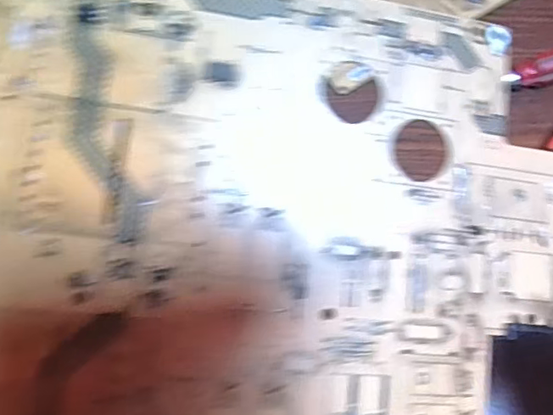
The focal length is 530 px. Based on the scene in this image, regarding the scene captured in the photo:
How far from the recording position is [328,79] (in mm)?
193

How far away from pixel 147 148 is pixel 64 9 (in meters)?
0.054

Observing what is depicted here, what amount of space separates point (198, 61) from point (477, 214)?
118 millimetres

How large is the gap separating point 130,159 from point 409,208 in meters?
0.100

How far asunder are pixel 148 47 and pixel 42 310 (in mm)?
91

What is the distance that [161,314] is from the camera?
7.12 inches

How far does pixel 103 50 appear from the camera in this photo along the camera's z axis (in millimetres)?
182

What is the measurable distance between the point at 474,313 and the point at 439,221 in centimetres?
3.6

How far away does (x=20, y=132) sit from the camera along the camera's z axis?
0.177m

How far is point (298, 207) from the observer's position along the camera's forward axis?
0.622 feet

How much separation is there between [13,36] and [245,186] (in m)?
0.089

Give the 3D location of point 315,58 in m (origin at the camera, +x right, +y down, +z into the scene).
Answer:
(0.015, -0.055, 0.193)

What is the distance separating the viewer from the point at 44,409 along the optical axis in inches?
6.86

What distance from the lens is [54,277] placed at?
0.579 feet

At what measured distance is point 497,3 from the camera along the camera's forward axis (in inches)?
15.89

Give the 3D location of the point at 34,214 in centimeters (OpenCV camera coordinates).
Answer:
(-7.5, 0.2, 17.6)

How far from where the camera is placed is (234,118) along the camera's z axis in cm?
18.8

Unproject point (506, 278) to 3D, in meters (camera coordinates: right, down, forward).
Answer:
(0.088, 0.027, 0.200)
